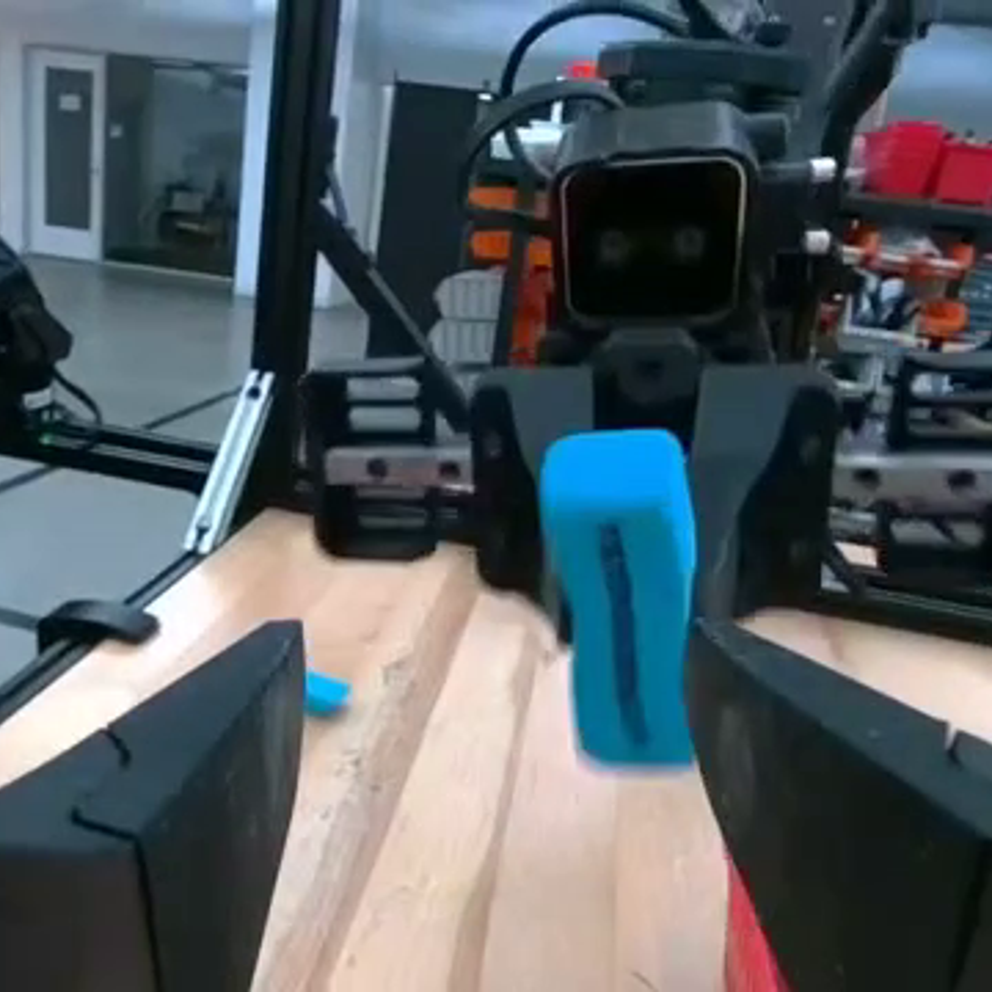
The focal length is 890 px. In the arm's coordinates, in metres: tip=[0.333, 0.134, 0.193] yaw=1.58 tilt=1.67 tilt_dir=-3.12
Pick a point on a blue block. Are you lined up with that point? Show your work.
Blue block: at (613, 486)
Where the gripper would land if lowered vertically: below the picture
Error right in the picture: about 0.018 m
Error up in the picture: about 0.024 m
Picture right, in the arm's axes = (cos(yaw), sin(yaw)) = (cos(1.58), sin(1.58)) = (-0.009, 1.000)
Picture up, in the arm's axes = (-sin(yaw), cos(yaw)) = (-1.000, -0.009)
Move = error right * picture right + error up * picture up = 0.018 * (-0.009, 1.000) + 0.024 * (-1.000, -0.009) = (-0.024, 0.018) m
New position = tip + move = (0.333, 0.134) + (-0.024, 0.018) = (0.309, 0.152) m
Distance to move = sqrt((-0.024)^2 + 0.018^2) = 0.030 m
Lined up (within 0.02 m)? 0.030 >= 0.02, so no
